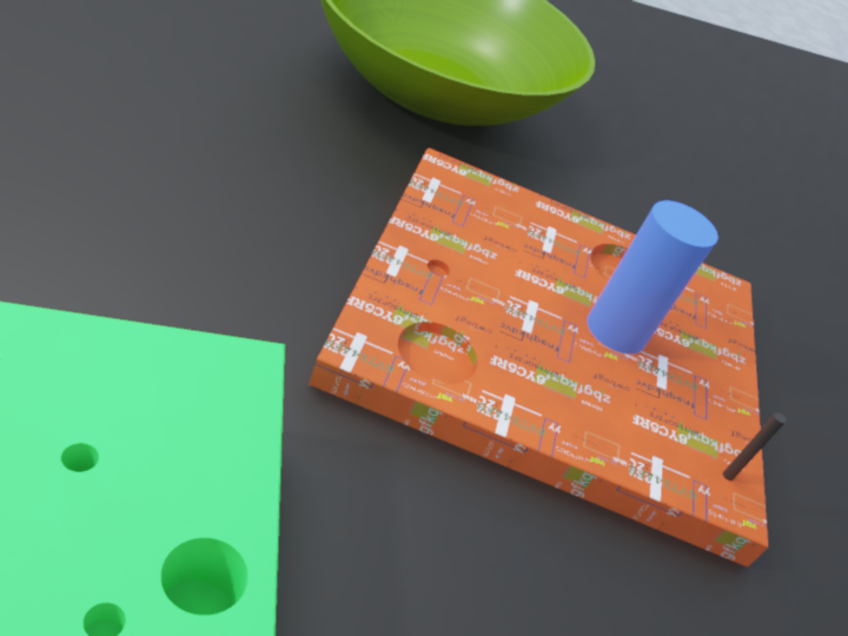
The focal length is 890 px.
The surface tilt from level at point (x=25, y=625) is 0°.
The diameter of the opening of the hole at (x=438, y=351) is 34 millimeters.
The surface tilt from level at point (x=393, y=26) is 37°.
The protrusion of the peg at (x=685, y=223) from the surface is 63 millimeters.
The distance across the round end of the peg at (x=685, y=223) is 29 millimeters.
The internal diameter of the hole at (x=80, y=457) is 10 millimeters.
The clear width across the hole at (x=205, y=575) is 22 millimeters.
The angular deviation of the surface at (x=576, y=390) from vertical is 90°.
